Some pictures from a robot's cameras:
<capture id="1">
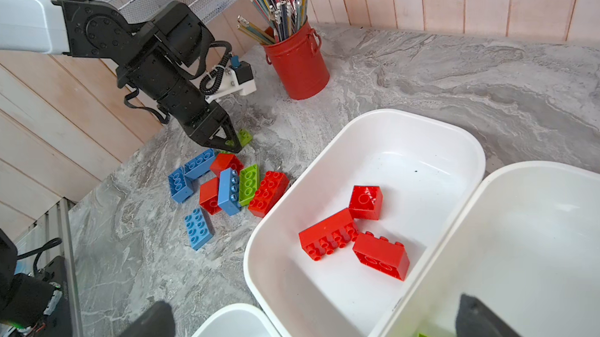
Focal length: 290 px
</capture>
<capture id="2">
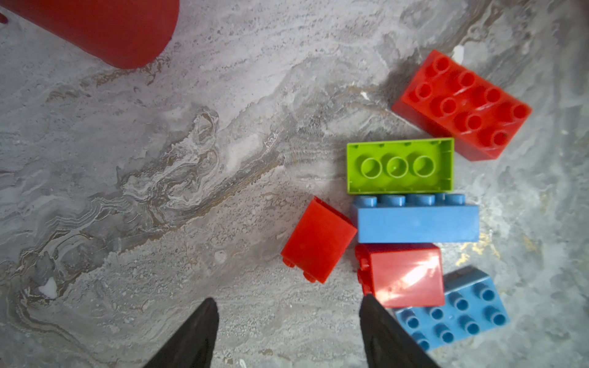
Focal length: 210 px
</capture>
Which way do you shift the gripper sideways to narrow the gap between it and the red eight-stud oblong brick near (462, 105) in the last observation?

right

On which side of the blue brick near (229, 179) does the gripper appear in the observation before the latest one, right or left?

right

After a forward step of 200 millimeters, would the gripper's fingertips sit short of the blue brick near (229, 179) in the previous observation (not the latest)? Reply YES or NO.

YES

